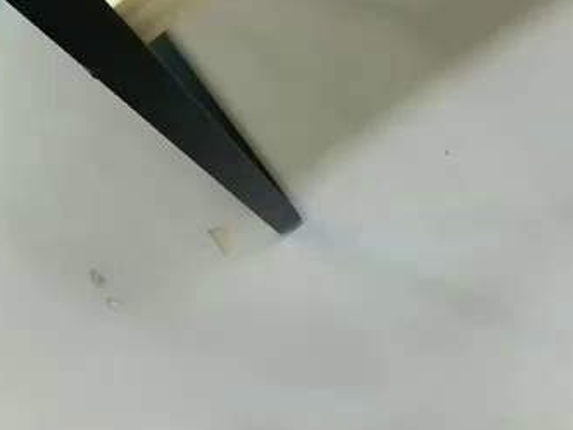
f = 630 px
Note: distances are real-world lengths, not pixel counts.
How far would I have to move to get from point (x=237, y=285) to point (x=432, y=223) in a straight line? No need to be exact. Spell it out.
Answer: Eight centimetres
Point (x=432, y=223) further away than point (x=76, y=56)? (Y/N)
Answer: Y
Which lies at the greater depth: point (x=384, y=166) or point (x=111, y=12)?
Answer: Point (x=384, y=166)
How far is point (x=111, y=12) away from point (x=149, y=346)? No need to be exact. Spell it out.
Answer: Eighteen centimetres
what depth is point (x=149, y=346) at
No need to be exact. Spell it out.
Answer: Twenty-six centimetres
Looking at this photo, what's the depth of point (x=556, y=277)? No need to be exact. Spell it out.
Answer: Twenty-three centimetres
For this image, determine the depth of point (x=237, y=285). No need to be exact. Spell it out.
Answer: Twenty-five centimetres
